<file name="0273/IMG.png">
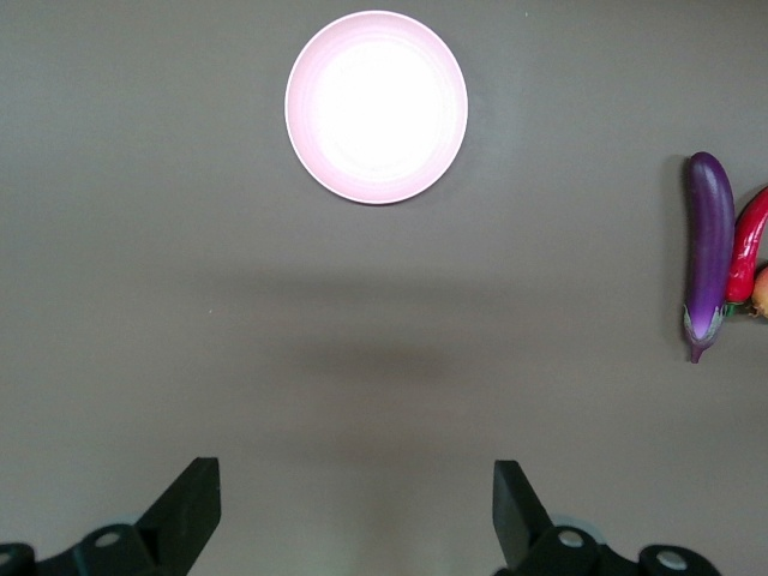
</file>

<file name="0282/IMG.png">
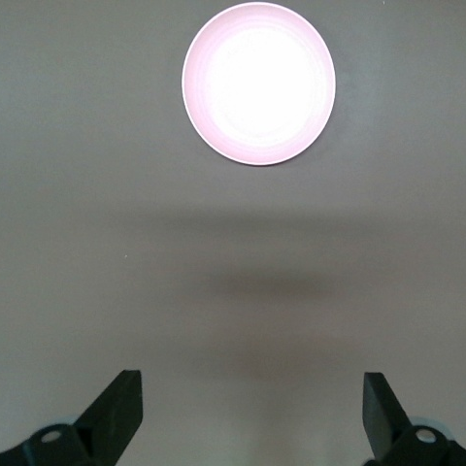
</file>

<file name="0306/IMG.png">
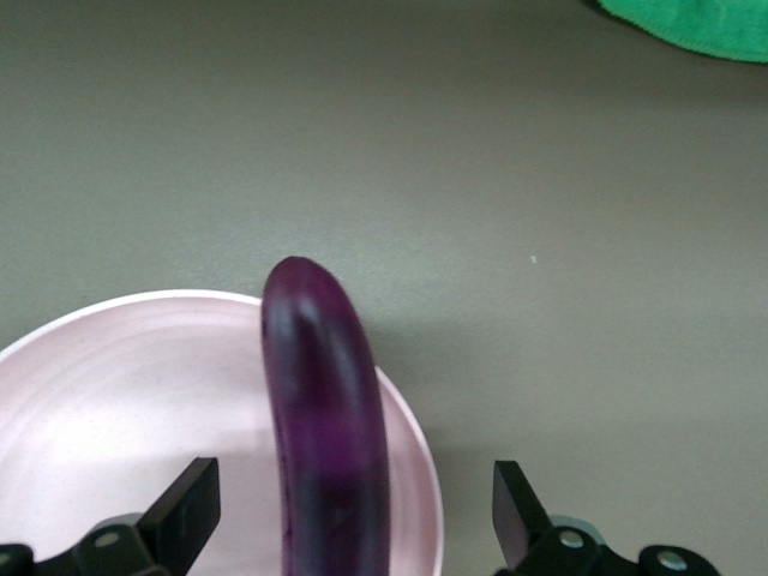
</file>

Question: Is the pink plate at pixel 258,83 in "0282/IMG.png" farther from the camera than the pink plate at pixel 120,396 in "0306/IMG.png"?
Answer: Yes

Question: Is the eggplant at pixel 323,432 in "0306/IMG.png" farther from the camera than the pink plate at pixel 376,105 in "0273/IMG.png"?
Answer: No

